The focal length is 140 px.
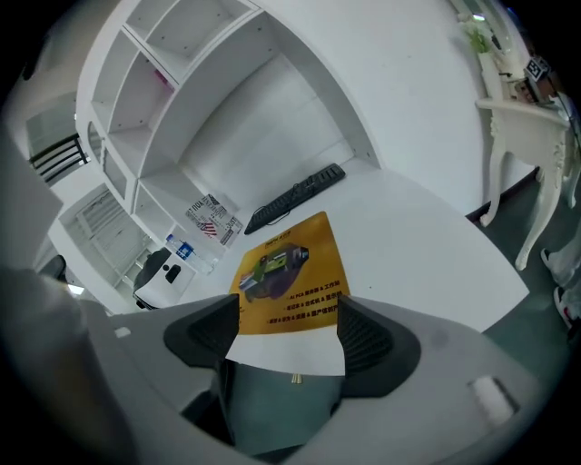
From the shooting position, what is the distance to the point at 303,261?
0.251m

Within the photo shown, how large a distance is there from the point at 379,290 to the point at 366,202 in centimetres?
19.0

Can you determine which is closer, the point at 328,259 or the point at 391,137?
the point at 328,259

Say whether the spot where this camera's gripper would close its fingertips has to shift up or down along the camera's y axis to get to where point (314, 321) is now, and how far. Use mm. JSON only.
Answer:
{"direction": "down", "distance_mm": 61}

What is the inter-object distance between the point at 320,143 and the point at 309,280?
540 millimetres

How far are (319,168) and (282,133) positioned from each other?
0.215 meters

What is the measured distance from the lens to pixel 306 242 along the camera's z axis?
0.287 meters

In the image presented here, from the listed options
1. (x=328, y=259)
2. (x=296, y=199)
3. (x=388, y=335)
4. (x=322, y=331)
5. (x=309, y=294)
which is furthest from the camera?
(x=296, y=199)

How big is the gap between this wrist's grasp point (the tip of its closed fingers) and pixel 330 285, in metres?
0.099

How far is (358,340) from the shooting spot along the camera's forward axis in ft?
0.181

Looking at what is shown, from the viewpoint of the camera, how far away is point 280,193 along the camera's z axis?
675 millimetres

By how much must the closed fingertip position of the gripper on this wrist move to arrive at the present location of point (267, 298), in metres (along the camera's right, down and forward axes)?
(-0.035, 0.070, 0.124)

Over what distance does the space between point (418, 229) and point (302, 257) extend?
0.196 m

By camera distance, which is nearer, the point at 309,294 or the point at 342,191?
the point at 309,294

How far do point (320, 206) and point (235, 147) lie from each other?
50.8cm

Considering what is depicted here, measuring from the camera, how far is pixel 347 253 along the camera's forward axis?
8.05 inches

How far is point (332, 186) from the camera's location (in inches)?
16.36

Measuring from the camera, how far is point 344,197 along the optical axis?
12.91 inches

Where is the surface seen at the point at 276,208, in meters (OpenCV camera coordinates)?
(-0.056, -0.084, 0.526)

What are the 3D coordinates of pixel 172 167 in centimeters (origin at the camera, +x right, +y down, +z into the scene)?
(-59.1, -31.4, 52.8)

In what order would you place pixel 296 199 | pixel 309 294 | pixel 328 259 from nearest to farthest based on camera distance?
pixel 309 294 < pixel 328 259 < pixel 296 199

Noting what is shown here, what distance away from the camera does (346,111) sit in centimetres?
28.6

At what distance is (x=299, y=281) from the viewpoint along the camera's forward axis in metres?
0.220

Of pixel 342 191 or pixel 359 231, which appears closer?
pixel 359 231

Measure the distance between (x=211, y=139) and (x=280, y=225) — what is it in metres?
0.566

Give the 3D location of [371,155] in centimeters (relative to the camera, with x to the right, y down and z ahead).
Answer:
(22.7, -20.9, 32.6)

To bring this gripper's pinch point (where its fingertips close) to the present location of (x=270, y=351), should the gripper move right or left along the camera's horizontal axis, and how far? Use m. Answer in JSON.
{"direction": "left", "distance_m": 0.021}
